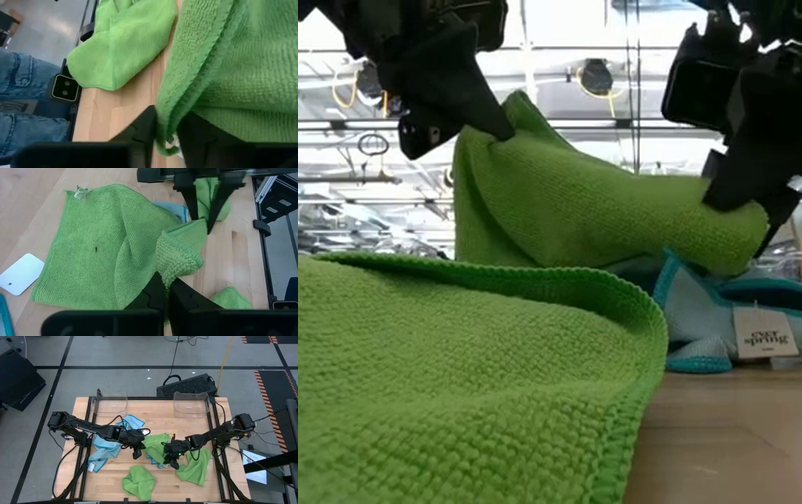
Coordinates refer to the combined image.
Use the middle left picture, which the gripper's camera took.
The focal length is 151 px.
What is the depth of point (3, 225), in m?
0.211
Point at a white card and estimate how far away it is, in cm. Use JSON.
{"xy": [19, 275], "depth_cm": 19.5}
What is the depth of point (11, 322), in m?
0.178
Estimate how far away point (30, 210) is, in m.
0.230
